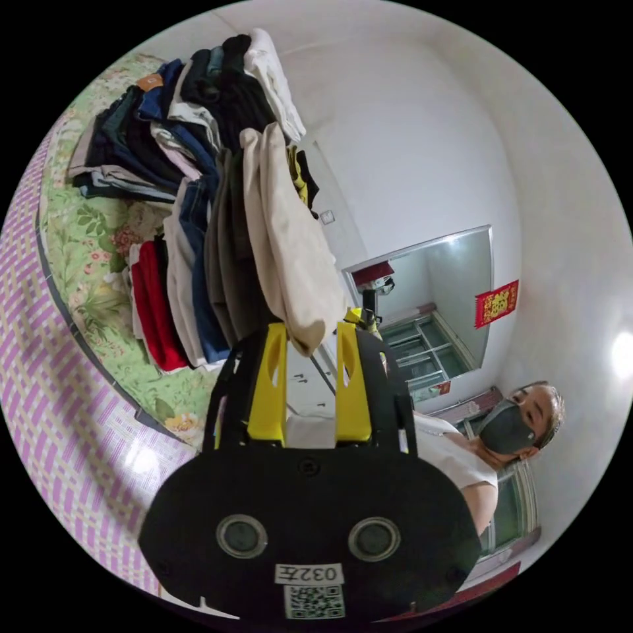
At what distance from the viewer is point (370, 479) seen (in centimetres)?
4.2

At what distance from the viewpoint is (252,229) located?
0.15 metres

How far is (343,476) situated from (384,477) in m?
0.01

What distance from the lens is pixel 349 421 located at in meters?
0.07

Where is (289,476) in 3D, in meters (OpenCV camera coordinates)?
(-0.008, 0.045, 0.043)

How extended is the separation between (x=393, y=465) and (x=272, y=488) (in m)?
0.04

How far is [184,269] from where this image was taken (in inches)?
7.79

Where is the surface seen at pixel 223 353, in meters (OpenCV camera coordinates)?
(-0.111, 0.035, 0.202)

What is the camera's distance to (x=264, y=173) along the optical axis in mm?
144

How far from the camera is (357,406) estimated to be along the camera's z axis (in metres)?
0.07

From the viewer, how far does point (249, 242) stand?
0.17 metres

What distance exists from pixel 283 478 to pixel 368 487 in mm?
25

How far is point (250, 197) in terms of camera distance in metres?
0.15

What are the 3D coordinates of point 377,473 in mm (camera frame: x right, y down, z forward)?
(18, 45, 44)

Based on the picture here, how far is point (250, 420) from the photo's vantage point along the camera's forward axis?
65mm
